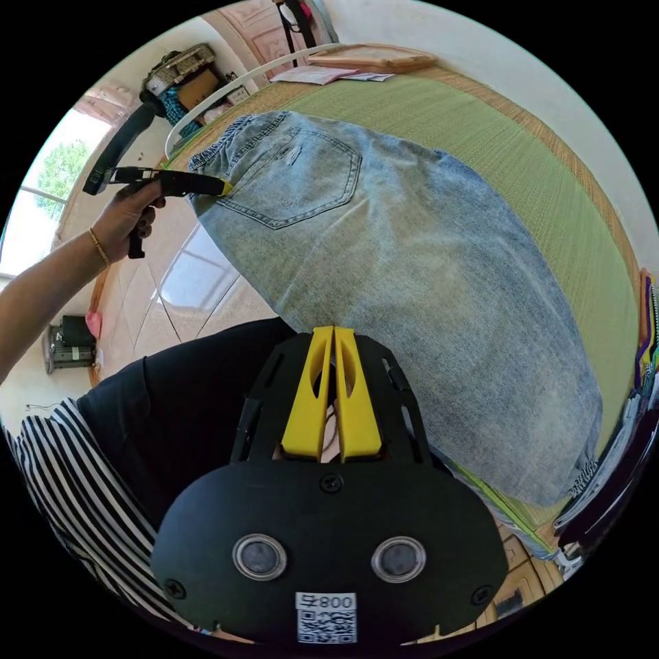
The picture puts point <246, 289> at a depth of 0.877m.
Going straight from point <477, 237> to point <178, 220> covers 1.774m.
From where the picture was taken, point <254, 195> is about 0.210m away.
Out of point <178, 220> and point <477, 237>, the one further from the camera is point <178, 220>.
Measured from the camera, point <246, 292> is 0.877m away.
